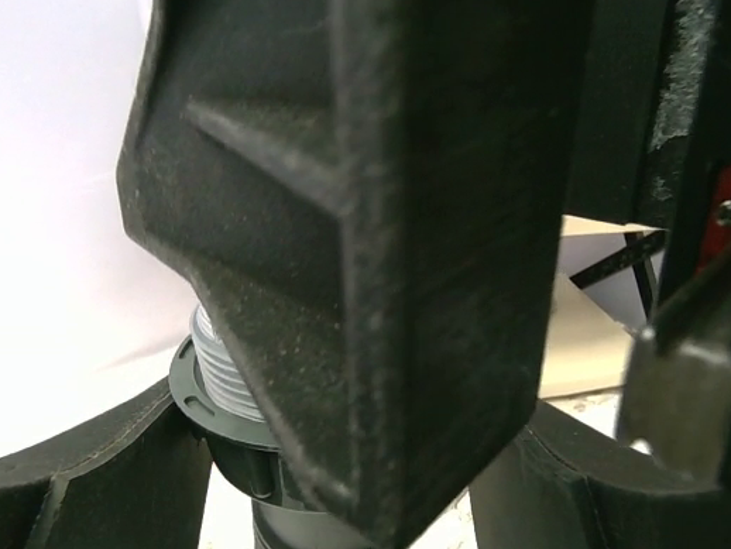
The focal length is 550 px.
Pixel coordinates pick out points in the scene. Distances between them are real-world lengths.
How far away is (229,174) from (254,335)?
0.018m

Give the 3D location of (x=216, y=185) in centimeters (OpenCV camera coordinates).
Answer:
(-1.7, -1.0, 6.4)

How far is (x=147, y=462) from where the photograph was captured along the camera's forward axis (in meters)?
0.094

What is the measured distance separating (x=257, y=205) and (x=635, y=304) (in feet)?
2.539

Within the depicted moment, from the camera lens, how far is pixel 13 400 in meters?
0.627

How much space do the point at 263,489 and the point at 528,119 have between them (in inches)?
3.49

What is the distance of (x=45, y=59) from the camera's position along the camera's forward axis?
0.537 meters

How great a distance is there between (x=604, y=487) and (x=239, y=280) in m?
0.047

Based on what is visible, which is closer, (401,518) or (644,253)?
(401,518)

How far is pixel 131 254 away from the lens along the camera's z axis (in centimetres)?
66.0

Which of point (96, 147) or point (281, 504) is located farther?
point (96, 147)

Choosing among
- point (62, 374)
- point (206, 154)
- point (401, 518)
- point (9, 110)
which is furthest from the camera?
point (62, 374)

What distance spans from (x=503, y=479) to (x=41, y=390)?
0.689m

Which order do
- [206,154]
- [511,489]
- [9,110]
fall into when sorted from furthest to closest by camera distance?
[9,110]
[511,489]
[206,154]

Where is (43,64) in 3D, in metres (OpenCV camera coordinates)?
(-0.313, -0.204, 0.537)

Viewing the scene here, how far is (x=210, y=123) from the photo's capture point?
0.058 m

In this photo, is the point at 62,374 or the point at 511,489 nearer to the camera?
the point at 511,489

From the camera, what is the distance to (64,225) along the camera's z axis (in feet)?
1.967

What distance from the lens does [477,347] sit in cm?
4.0

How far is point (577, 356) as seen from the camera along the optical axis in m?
0.668

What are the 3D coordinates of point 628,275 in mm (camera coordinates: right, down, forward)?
(348, 2, 730)

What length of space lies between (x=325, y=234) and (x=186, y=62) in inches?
1.19

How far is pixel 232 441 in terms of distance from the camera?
99 mm
